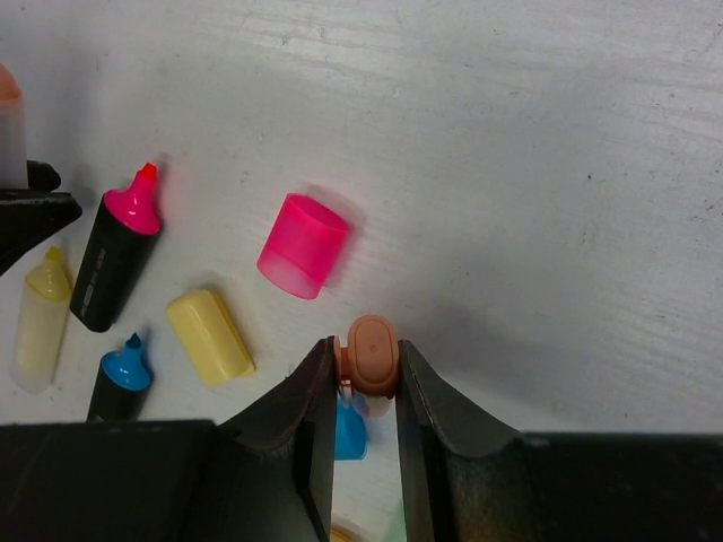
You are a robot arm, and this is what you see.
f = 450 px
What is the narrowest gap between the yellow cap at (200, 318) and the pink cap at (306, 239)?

~3.3 centimetres

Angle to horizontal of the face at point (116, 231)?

~4 degrees

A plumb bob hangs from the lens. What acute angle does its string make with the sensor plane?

~61 degrees

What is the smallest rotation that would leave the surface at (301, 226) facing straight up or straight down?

~4 degrees

